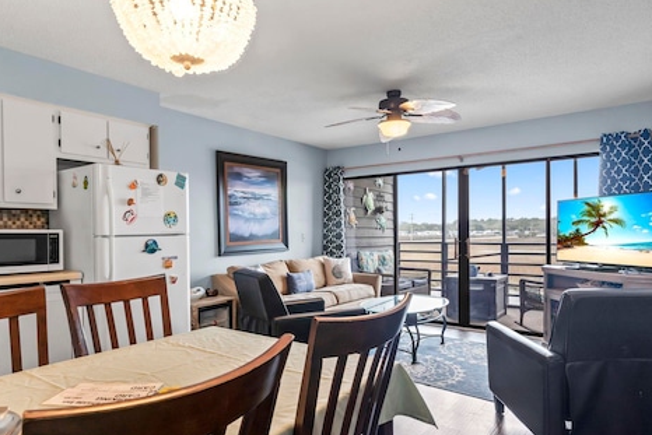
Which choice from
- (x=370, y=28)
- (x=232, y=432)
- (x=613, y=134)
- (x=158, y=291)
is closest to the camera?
(x=232, y=432)

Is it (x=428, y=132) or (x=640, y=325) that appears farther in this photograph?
(x=428, y=132)

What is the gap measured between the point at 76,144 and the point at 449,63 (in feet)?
9.51

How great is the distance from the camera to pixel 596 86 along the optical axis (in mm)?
3918

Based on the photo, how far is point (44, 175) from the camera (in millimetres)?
3089

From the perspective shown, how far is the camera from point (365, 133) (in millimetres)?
5571

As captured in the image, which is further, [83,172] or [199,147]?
[199,147]

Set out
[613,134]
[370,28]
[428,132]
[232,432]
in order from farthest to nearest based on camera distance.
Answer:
[428,132] → [613,134] → [370,28] → [232,432]

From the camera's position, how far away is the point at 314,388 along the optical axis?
95 cm

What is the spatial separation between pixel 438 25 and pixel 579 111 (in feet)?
9.01

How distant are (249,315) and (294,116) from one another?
2.18 metres

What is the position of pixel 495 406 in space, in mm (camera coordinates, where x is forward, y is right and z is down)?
(2870, 1119, 1254)

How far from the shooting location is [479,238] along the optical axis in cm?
542

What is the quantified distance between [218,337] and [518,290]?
14.8ft

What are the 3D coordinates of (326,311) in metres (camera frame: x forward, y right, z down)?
(4.10, 0.00, 0.90)

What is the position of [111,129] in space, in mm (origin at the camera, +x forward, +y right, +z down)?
(3505, -1762, -717)

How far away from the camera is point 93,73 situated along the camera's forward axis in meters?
3.38

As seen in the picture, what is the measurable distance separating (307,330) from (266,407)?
252 centimetres

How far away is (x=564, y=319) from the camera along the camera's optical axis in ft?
6.96

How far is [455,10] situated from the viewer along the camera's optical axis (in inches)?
101

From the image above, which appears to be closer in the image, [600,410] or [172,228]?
[600,410]

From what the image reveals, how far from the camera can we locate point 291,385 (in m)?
1.28

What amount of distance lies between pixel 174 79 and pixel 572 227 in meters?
3.92
